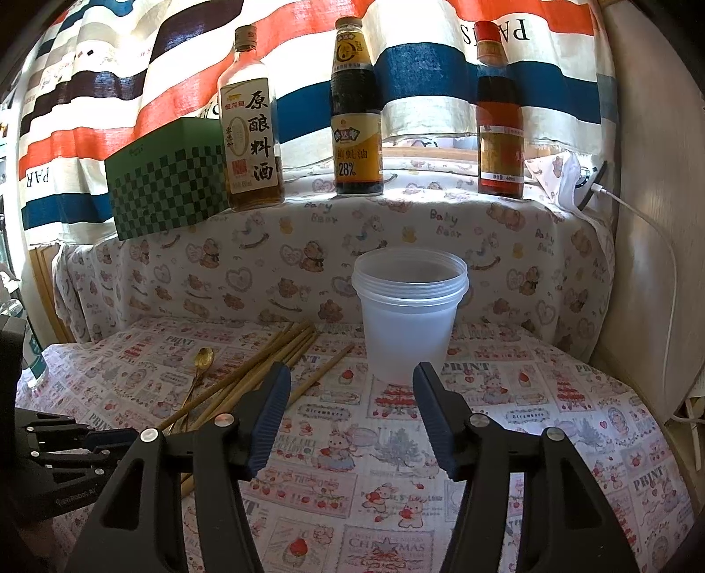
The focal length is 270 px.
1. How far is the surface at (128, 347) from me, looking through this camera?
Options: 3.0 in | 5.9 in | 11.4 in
11.4 in
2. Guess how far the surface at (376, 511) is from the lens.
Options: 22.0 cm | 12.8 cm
12.8 cm
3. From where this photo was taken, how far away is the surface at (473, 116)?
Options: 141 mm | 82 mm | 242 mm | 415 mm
242 mm
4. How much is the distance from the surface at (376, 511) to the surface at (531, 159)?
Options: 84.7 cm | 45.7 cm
45.7 cm
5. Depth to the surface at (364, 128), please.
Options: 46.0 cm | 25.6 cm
25.6 cm
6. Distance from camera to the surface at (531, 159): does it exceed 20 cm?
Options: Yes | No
Yes
